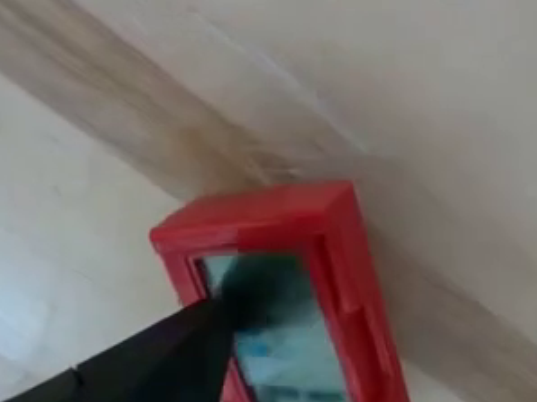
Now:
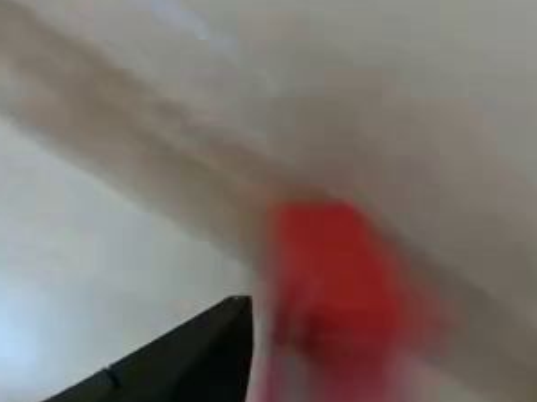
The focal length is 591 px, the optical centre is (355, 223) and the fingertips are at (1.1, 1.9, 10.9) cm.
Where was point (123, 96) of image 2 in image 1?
[228, 143]
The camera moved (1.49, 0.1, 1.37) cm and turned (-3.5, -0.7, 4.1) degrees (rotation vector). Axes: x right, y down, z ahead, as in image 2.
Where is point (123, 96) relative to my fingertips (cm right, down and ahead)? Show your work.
Same point in image 1: (228, 143)
Lens distortion: small
With the camera's turn undone = (228, 143) rotated by (3.5, 0.7, -4.1) degrees = (228, 115)
Parallax in x = 228 - 123 = 105 px
Pixels from centre = 228 - 355 = -127 px
Depth = (focal length * move right - pixels from centre * move ahead) / parallax = (591 * 1.49 - (-127) * 1.37) / 105 = (880.59 - (-173.99)) / 105 = 1054.58 / 105 = 10.0 cm
Right of the camera = (x - centre x) * depth / focal length = (123 - 355) * 10.0 / 591 = -3.9 cm
Down from the camera = (y - centre y) * depth / focal length = (96 - 223) * 10.0 / 591 = -2.1 cm
Offset = (right, down, depth) - fingertips = (-3.9, -2.1, 10.0) - (1.1, 1.9, 10.9) = (-5.0, -4.0, -0.9) cm
Would the fingertips close on that exact spot? no
